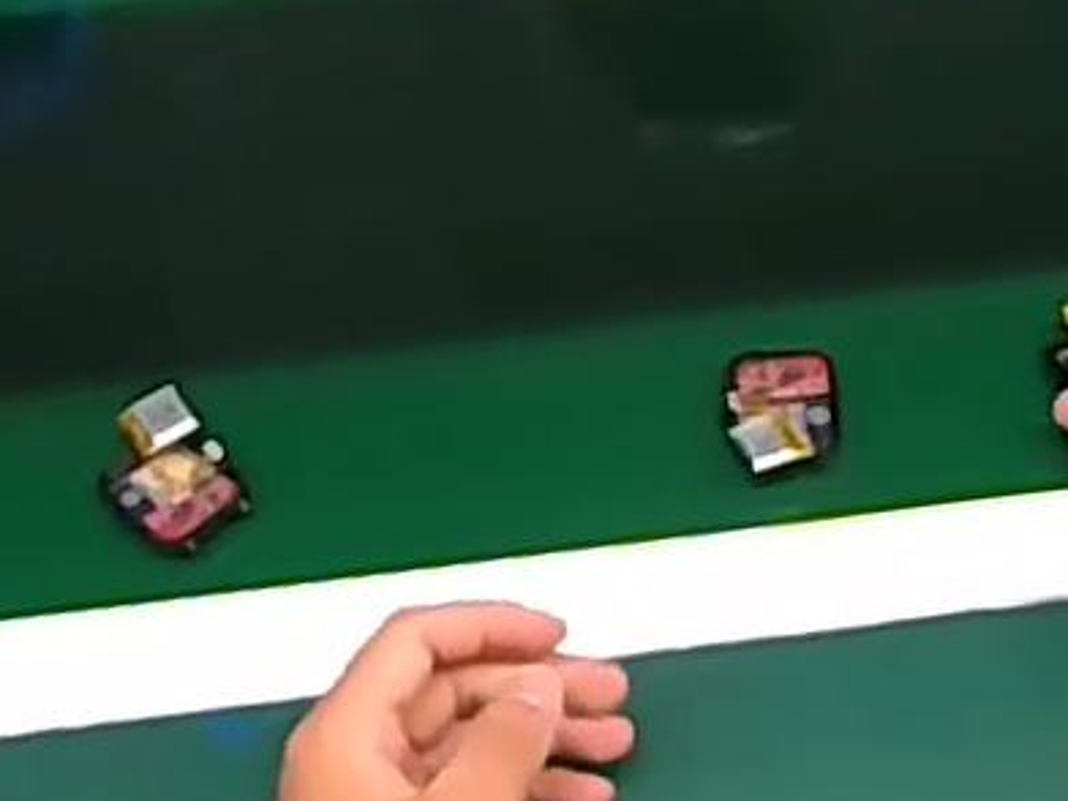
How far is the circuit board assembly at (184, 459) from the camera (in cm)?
59.8
